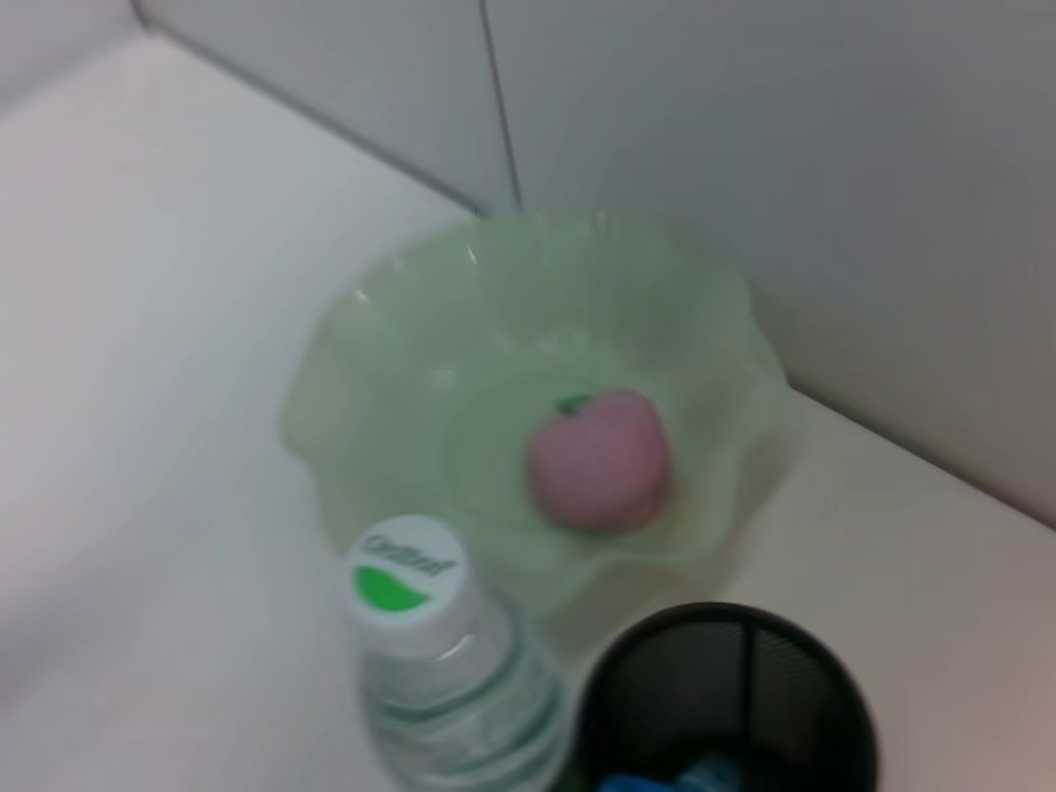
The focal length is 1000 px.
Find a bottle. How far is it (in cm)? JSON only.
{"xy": [459, 683], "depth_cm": 25.7}
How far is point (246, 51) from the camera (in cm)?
66.7
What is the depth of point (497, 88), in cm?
49.3
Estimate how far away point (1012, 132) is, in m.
0.315
